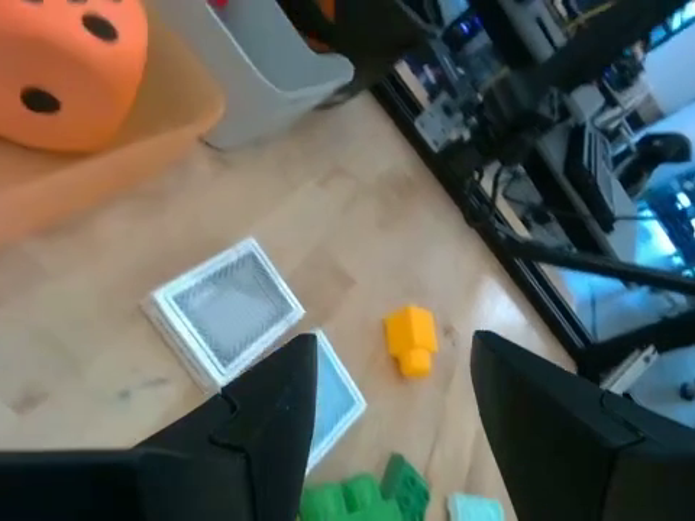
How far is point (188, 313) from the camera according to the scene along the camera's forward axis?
0.267 m

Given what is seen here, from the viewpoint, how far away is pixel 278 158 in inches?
16.42

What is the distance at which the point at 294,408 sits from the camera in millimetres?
82

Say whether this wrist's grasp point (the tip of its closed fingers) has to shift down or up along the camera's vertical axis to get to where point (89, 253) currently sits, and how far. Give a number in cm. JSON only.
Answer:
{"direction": "up", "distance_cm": 2.4}

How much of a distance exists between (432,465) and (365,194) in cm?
26.7

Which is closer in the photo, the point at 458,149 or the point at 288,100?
the point at 288,100

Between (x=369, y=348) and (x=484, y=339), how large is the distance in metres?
0.297

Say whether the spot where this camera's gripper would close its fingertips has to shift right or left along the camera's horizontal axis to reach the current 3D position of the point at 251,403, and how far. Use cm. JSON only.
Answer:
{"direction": "left", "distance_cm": 2.5}

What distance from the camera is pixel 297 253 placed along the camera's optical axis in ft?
1.243

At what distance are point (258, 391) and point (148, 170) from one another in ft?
0.827

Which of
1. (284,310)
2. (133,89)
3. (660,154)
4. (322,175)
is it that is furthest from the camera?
(660,154)

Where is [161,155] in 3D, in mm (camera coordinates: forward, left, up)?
(273, 108, 61)

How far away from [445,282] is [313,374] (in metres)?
0.449

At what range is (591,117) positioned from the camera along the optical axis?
1.119 m

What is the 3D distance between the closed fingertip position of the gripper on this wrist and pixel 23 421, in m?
0.189

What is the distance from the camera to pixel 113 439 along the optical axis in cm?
22.7

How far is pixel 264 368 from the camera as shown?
0.277 feet

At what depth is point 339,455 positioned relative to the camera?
12.55 inches

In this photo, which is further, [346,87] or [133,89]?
[346,87]

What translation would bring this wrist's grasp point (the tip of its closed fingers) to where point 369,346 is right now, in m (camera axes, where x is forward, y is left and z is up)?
(0.282, -0.008, -0.052)

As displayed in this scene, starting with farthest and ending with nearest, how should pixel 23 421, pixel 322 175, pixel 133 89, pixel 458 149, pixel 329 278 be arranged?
pixel 458 149 → pixel 322 175 → pixel 329 278 → pixel 133 89 → pixel 23 421

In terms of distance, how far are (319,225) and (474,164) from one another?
308 mm

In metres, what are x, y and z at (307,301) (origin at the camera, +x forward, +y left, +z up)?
(0.363, 0.031, -0.032)

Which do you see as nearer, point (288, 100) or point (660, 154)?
point (288, 100)

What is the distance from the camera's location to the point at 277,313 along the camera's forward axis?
1.025 ft

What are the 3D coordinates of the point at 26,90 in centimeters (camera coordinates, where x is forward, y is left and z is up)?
(22.5, 15.5, 8.2)

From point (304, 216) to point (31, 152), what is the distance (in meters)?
0.204
